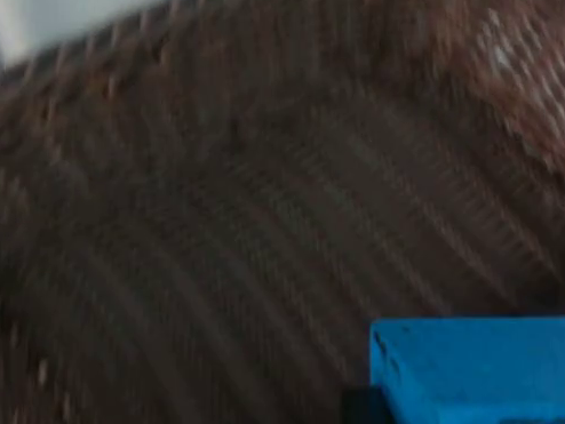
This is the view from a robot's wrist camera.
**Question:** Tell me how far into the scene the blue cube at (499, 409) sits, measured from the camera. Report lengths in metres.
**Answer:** 0.084 meters

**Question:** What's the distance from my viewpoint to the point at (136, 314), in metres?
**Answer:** 0.262 meters

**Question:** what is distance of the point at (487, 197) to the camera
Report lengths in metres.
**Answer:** 0.295 meters

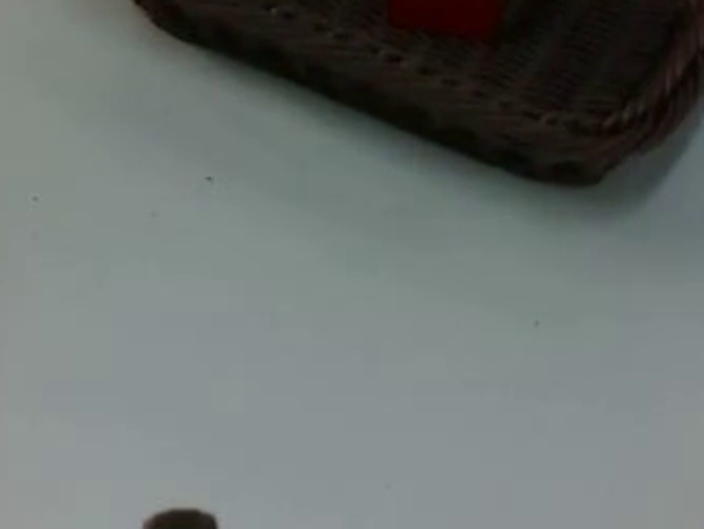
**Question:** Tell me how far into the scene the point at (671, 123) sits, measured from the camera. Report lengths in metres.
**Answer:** 0.471 meters

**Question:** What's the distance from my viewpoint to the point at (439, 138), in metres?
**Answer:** 0.533 meters

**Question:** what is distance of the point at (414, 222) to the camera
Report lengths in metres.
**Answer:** 0.517 meters

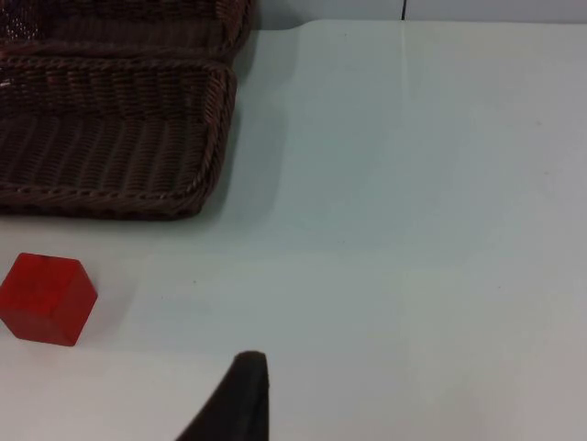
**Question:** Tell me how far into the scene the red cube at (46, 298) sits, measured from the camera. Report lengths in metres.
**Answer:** 0.404 meters

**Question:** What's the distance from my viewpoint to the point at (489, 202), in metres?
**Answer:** 0.515 meters

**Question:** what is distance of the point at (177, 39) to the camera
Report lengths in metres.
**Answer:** 0.673 meters

